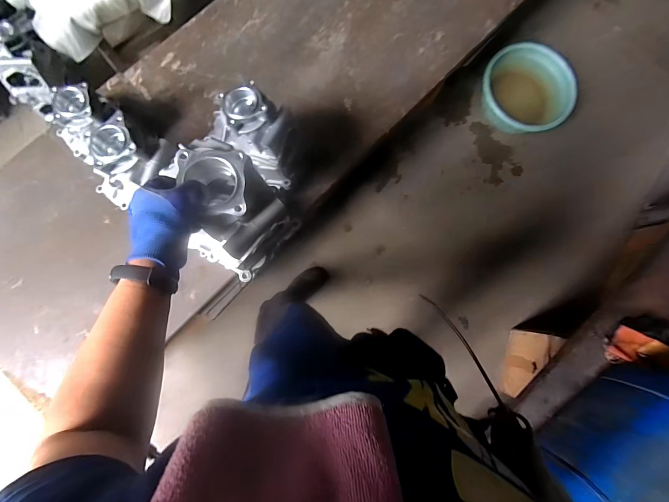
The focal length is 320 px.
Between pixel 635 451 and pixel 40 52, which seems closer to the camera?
pixel 635 451

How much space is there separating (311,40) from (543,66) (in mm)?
961

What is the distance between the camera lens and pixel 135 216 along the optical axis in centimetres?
38.2

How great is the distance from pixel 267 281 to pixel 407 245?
2.040 ft

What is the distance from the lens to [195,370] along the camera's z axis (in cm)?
128.5

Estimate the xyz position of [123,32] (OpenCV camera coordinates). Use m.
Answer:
(-0.883, -0.916, 1.353)

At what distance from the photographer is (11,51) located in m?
1.097

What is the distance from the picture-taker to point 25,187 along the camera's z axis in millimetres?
951

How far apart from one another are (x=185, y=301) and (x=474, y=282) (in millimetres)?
1190

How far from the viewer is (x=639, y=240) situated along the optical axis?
1099 millimetres

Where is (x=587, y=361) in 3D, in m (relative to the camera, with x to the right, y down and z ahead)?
(0.733, 0.320, 0.936)

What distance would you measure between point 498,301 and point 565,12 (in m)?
1.407

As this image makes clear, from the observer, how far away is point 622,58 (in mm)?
1423

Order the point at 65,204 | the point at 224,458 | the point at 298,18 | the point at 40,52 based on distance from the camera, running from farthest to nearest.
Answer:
1. the point at 40,52
2. the point at 298,18
3. the point at 65,204
4. the point at 224,458

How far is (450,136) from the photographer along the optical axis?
1.443 metres

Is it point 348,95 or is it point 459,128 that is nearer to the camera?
point 348,95

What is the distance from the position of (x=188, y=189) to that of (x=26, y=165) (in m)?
0.950

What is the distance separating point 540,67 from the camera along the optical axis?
1.314 meters

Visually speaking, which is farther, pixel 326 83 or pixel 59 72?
pixel 59 72

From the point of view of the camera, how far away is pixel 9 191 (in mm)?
948

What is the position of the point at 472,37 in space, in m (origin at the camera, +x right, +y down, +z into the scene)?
(0.452, -0.699, 1.057)

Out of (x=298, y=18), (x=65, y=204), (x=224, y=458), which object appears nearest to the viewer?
(x=224, y=458)

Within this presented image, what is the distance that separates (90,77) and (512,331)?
6.660 feet
